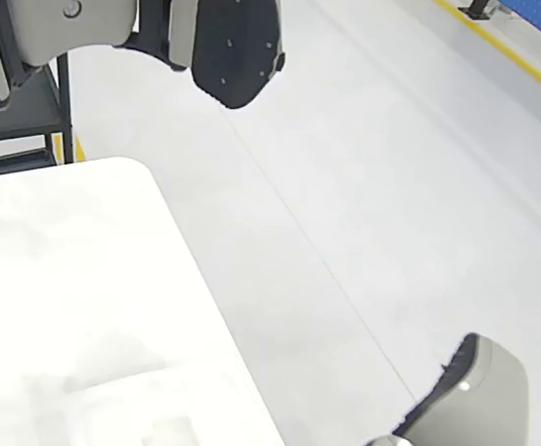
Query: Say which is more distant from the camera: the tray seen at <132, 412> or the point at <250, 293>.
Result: The point at <250, 293> is the farther one.
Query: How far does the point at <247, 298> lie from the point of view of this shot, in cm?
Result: Around 137.2cm.
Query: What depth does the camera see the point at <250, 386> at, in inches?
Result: 19.7in from the camera.
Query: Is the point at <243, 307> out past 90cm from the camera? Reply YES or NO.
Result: YES
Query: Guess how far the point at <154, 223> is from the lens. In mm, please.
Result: About 662mm from the camera.
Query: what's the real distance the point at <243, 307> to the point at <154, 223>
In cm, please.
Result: Somewhere around 73.2cm.
